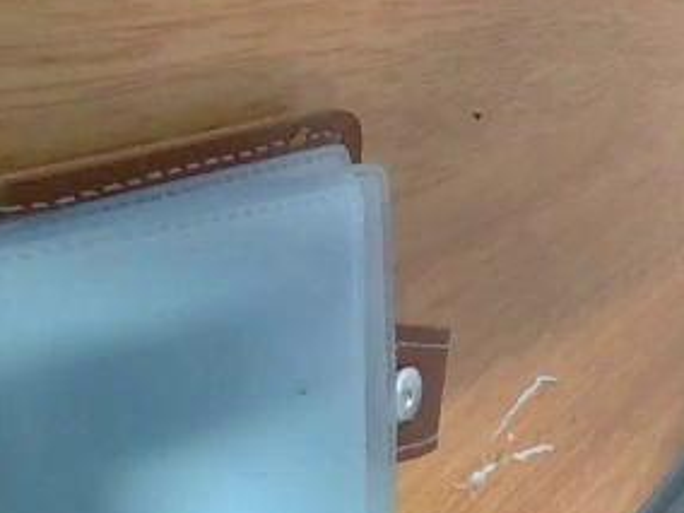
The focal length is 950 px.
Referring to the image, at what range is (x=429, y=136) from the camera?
6.63 inches

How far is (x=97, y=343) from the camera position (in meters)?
0.10

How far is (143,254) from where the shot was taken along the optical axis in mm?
103

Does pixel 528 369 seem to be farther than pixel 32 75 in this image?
Yes

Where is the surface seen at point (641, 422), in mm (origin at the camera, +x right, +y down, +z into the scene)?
(100, 55, 302)

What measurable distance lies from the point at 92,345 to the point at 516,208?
11.9 centimetres

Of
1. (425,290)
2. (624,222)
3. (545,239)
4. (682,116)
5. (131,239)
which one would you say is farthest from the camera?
(682,116)

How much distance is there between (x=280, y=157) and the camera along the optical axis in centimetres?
12.2

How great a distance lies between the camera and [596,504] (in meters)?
0.28

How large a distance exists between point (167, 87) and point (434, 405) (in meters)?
0.07

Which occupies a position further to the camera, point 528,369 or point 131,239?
point 528,369

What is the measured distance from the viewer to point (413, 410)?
0.471 ft

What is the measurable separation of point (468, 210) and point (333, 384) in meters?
0.07

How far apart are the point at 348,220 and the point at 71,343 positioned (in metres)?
0.04

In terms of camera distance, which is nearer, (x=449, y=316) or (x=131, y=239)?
(x=131, y=239)

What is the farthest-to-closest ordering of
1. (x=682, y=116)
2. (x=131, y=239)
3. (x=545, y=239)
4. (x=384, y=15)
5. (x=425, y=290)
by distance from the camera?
(x=682, y=116), (x=545, y=239), (x=425, y=290), (x=384, y=15), (x=131, y=239)

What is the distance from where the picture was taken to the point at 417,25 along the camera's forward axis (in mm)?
160

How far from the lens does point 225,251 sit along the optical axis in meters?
0.11

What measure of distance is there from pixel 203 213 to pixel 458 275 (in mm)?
88

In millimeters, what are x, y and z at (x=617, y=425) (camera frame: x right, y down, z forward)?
(85, 52, 281)

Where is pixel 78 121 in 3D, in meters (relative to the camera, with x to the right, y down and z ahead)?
(-0.029, -0.015, 0.111)

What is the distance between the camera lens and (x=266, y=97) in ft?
0.44

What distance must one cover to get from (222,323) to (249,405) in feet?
0.04
